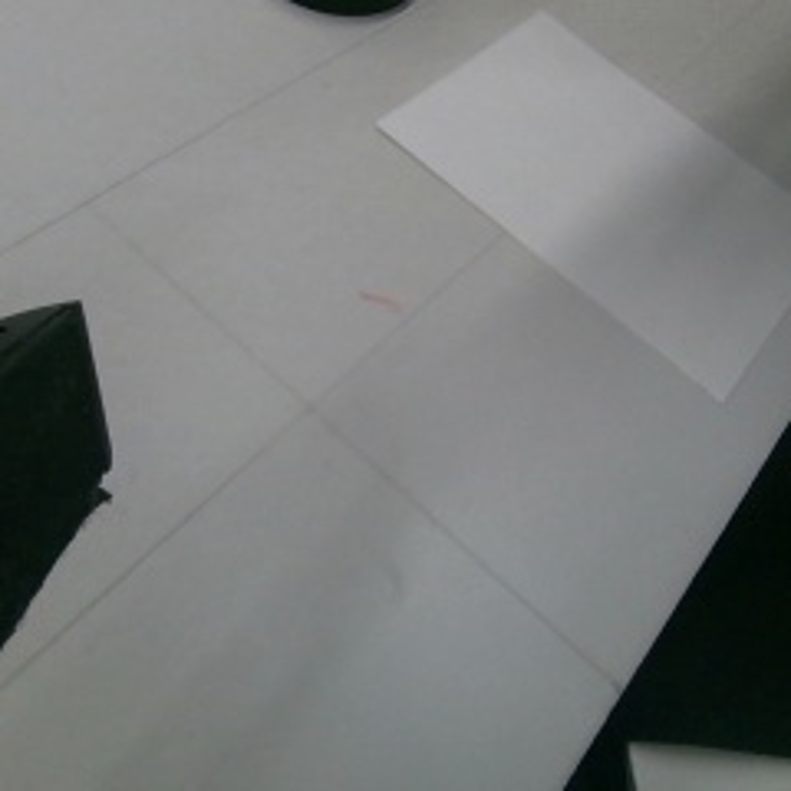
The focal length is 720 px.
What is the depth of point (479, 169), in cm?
24.8
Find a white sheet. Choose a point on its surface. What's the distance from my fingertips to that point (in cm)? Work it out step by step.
Where the fingertips would meet: pixel (440, 364), depth: about 10.8 cm
White sheet: pixel (667, 229), depth: about 25.4 cm
Forward = object depth - fingertip depth = 25.4 - 10.8 = 14.6 cm
Right of the fingertips: about 8.7 cm
Down from the fingertips: about -5.5 cm
Distance = sqrt(forward^2 + right^2 + down^2) = sqrt(14.6^2 + 8.7^2 + (-5.5)^2) = 17.9 cm
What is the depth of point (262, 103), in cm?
24.1
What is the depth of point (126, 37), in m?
0.242
